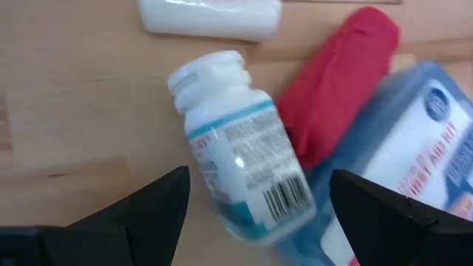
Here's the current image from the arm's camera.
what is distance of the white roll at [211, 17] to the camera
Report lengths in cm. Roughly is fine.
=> 14 centimeters
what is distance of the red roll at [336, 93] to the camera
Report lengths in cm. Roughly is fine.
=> 13 centimeters
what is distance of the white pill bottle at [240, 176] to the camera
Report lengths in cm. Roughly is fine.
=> 10 centimeters
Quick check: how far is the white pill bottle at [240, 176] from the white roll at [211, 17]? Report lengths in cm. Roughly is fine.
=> 9 centimeters
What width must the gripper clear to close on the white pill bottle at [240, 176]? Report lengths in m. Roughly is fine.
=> 0.04 meters
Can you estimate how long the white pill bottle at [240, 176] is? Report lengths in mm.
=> 84 millimeters
